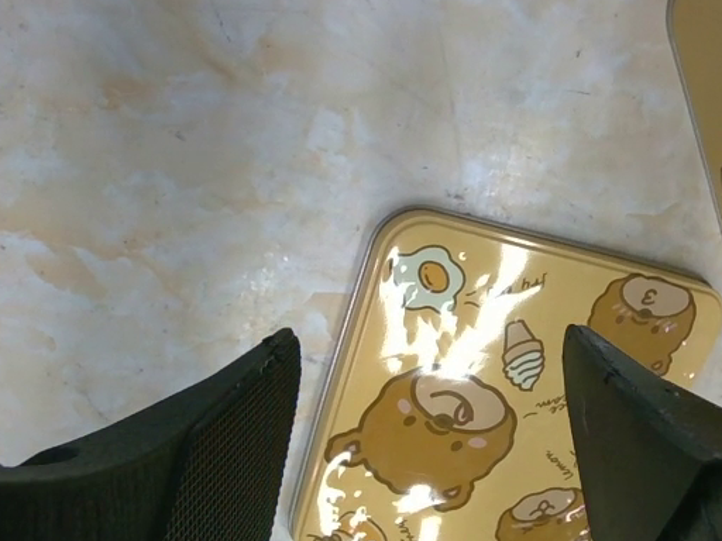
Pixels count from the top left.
**What's the range from the camera to pixel <82, 47>?
a: 21.7 cm b: 39.9 cm**
a: 21.7 cm

**What's the camera's distance to pixel <491, 54>?
a: 35.0 cm b: 23.7 cm**
b: 23.7 cm

**Can you see whether pixel <131, 0> or pixel <475, 533> is farther from the camera?
a: pixel <131, 0> b: pixel <475, 533>**
b: pixel <475, 533>

